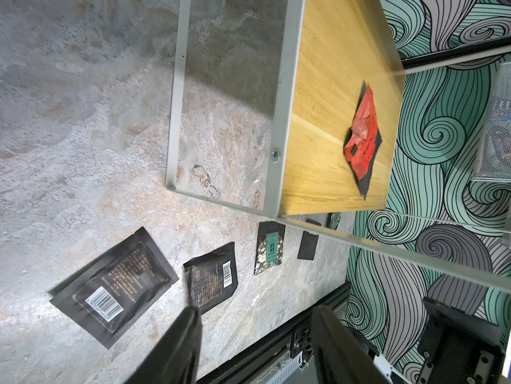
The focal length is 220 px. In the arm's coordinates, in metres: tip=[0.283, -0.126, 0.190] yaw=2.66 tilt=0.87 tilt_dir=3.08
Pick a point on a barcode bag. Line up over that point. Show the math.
Barcode bag: at (121, 285)
Spot straight below the gripper: (124, 229)
Error right in the picture ≈ -0.008 m
Error up in the picture ≈ -0.054 m
Picture right, in the arm's axes = (cos(yaw), sin(yaw)) = (cos(2.66), sin(2.66)) = (-0.886, 0.463)
Picture up, in the arm's axes = (-sin(yaw), cos(yaw)) = (-0.463, -0.886)
Move = error right × picture right + error up × picture up = -0.008 × (-0.886, 0.463) + (-0.054) × (-0.463, -0.886) = (0.032, 0.044) m
Target = tip + move = (0.283, -0.126) + (0.032, 0.044) = (0.315, -0.082) m
Distance to move = √(0.032² + 0.044²) = 0.054 m
Lined up to begin with (within 0.02 m)? 0.054 ≥ 0.02, so no
